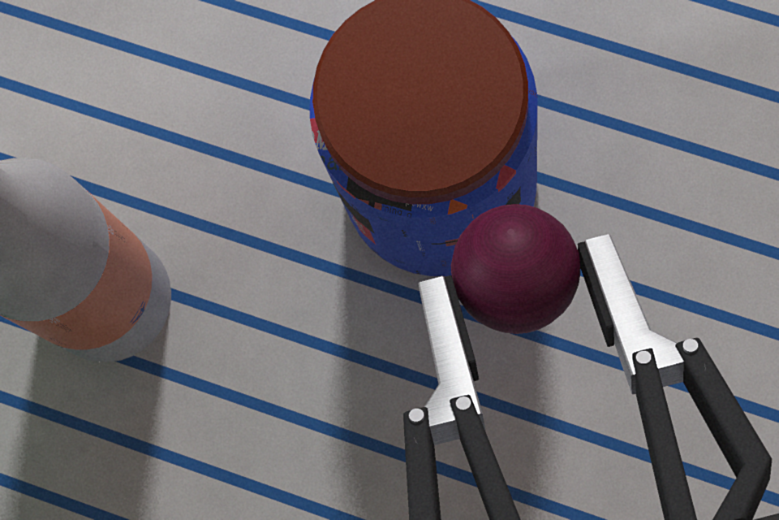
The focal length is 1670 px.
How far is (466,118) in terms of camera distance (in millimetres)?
623

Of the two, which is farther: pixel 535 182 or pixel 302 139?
pixel 302 139

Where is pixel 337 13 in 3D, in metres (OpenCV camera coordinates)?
(-0.025, -0.116, 0.789)

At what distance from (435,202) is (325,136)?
0.05 m

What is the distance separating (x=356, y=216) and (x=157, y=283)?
106 millimetres

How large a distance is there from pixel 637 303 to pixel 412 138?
12.9 centimetres

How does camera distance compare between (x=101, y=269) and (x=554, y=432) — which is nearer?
(x=101, y=269)

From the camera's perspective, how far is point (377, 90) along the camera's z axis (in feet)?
2.06

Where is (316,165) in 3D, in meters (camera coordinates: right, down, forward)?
(-0.034, -0.044, 0.775)

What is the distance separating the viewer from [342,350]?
75.7 cm

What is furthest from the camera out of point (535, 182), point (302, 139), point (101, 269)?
point (302, 139)

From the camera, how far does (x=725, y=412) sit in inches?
19.84

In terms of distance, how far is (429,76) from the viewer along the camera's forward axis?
2.057 feet

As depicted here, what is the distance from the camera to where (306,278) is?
0.77 m

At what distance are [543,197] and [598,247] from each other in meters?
0.22

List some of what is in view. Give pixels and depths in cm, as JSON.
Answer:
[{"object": "ball", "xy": [515, 269], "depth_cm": 53.3}]

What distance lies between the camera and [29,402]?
764 mm

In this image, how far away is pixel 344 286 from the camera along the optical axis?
76.2 centimetres
